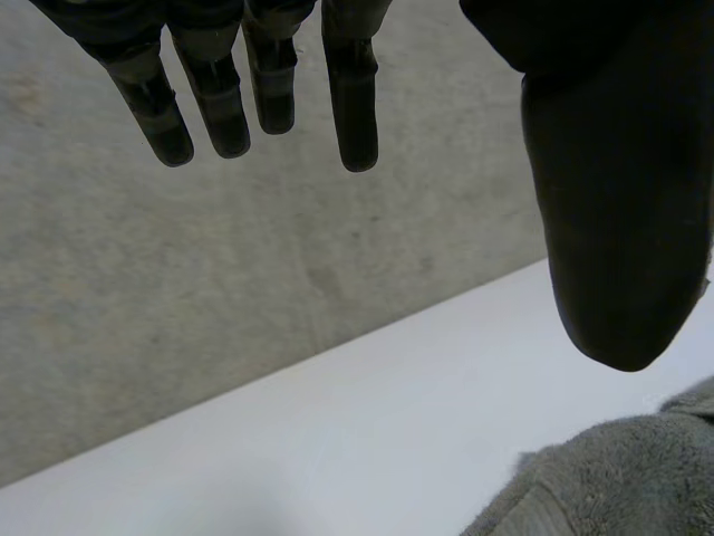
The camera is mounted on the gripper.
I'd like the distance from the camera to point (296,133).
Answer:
~24.2in
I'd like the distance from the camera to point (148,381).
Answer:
~21.7in
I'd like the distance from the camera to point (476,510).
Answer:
~13.9in
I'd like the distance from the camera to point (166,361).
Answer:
~22.0in
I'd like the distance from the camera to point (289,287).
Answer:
~24.7in
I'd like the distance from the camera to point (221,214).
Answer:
~22.7in
